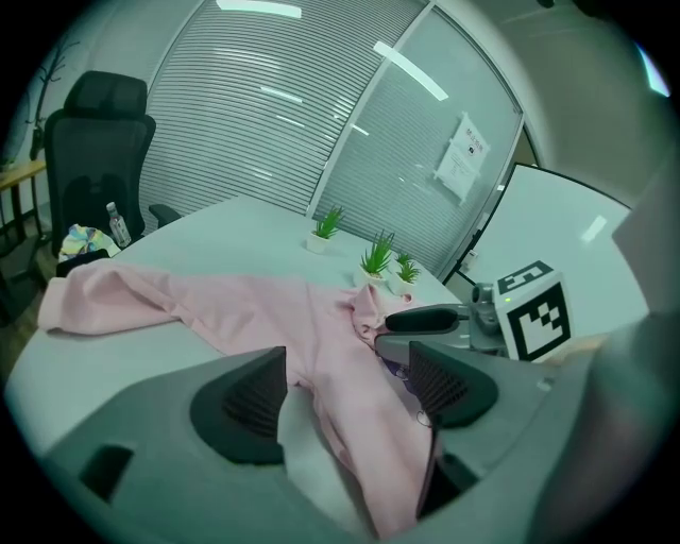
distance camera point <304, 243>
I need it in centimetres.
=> I'd say 42.2cm.
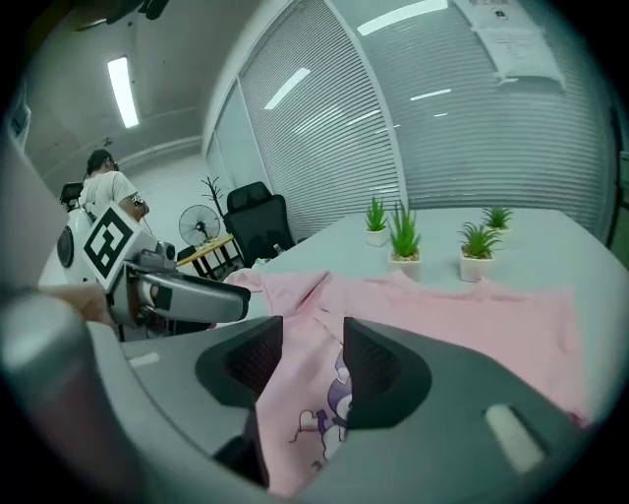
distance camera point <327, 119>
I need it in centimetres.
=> I'd say 68.6cm.
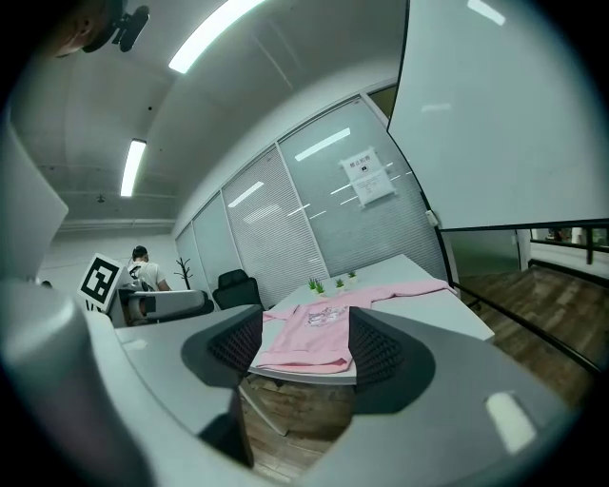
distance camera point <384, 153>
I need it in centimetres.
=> I'd say 108.7cm.
